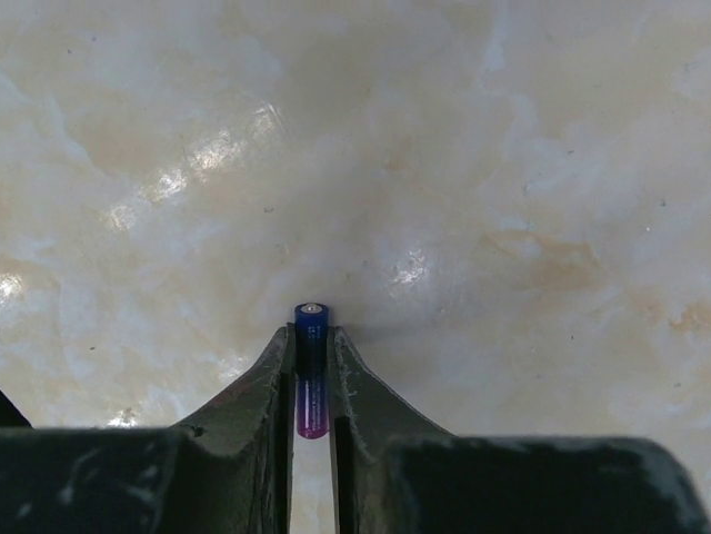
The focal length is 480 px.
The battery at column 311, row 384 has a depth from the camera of 147 mm.
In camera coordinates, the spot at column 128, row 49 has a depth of 123 mm.
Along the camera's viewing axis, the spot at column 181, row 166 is 133 mm out.
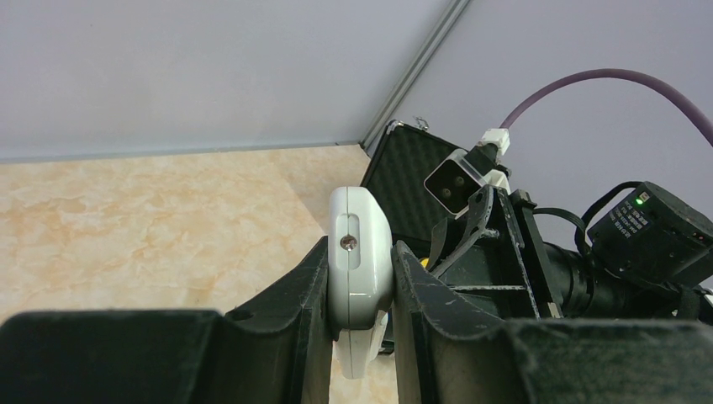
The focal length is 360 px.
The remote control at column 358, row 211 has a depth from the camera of 118 mm.
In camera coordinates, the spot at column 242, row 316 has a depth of 72 mm.
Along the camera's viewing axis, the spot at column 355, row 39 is 707 mm out.
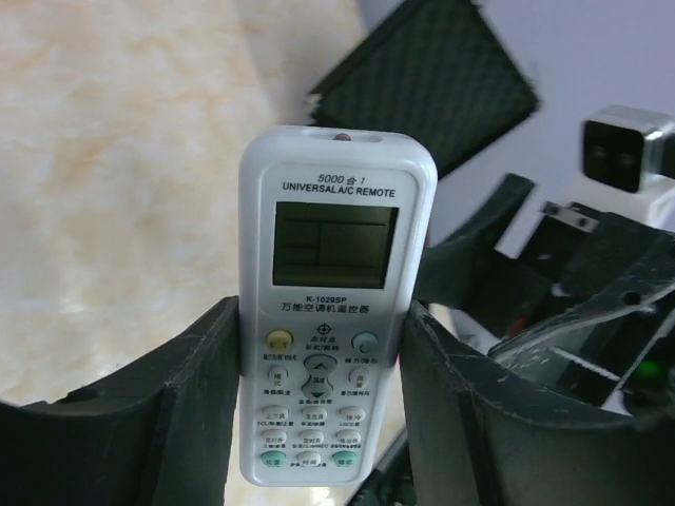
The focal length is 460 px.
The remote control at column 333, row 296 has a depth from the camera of 126 mm.
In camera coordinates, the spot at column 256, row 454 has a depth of 152 mm.
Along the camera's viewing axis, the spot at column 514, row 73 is 588 mm out.
